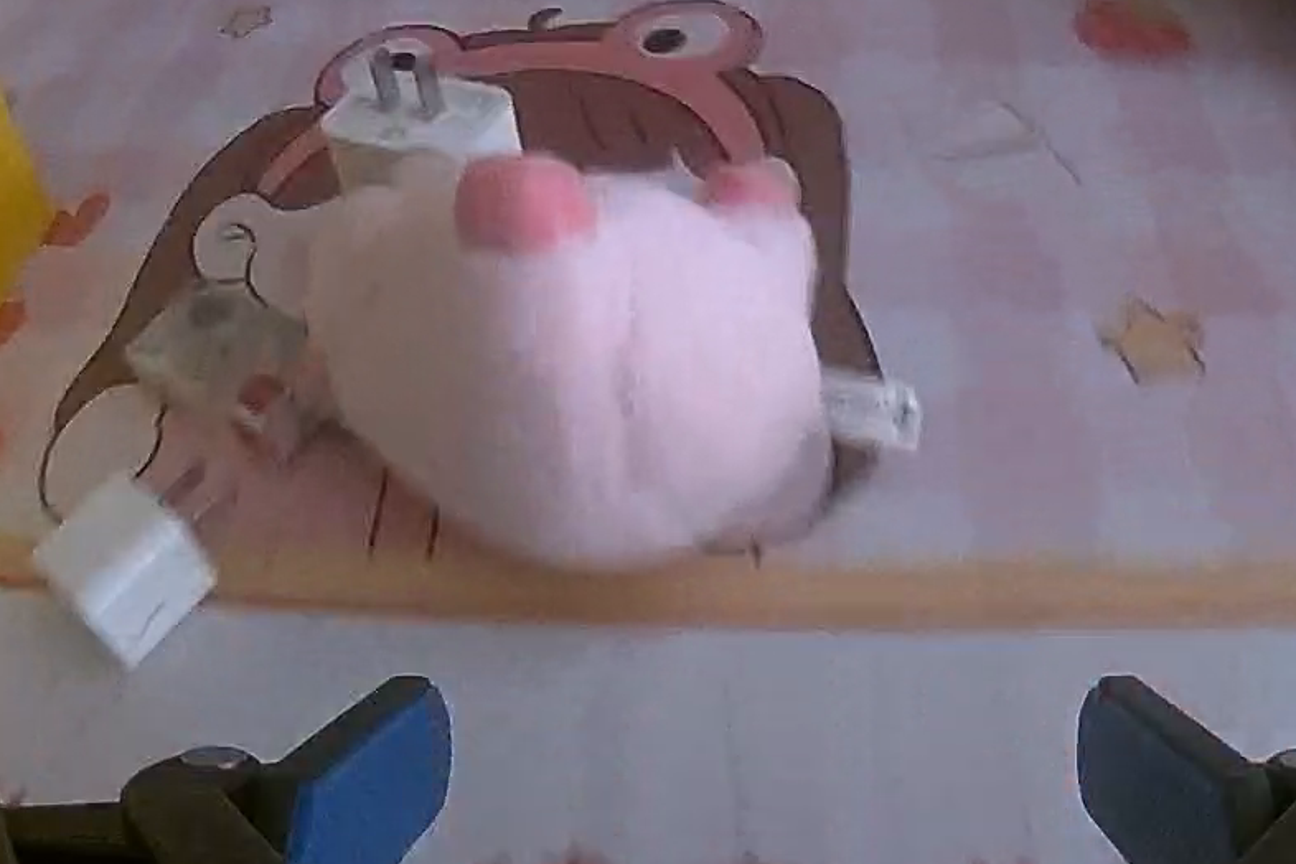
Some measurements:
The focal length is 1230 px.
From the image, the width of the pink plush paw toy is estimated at 9.5 centimeters.
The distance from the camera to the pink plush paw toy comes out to 19.0 centimeters.
